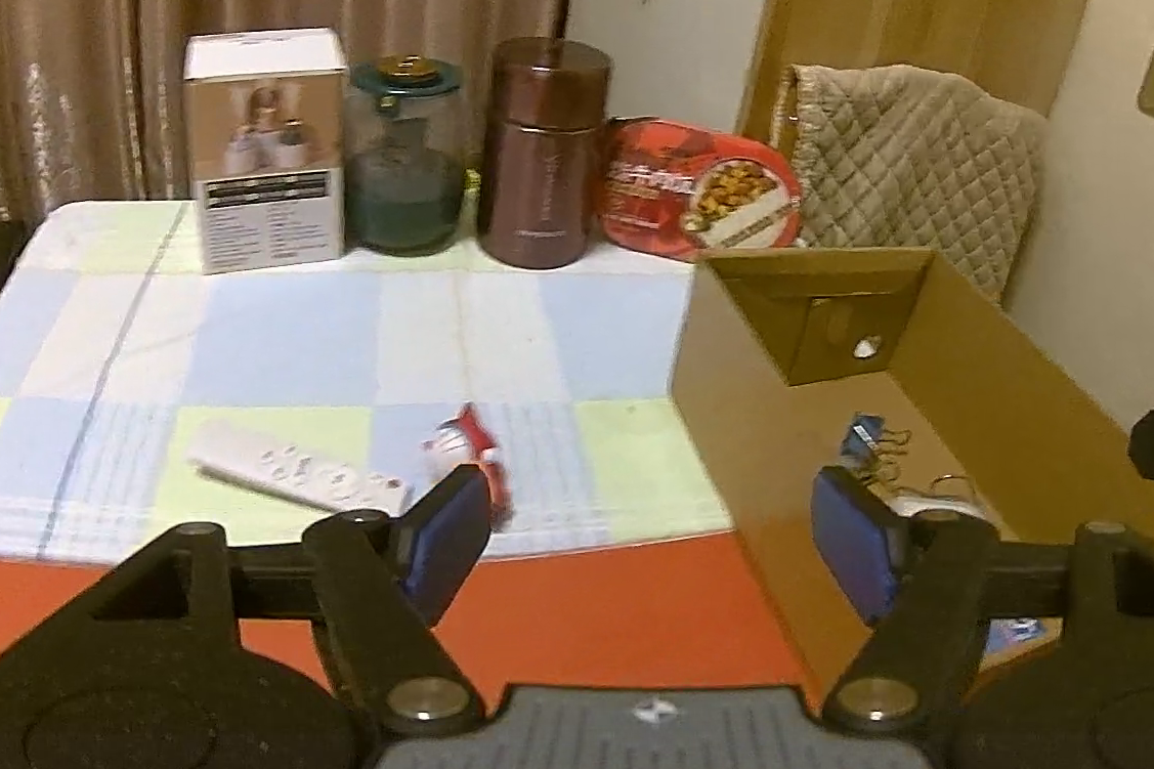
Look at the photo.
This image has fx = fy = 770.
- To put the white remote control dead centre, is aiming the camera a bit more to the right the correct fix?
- no
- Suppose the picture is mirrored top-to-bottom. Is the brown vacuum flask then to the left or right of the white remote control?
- right
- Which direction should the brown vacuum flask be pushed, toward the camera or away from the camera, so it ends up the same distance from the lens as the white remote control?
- toward the camera
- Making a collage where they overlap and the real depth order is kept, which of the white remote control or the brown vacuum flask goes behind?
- the brown vacuum flask
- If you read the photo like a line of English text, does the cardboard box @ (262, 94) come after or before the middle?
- before
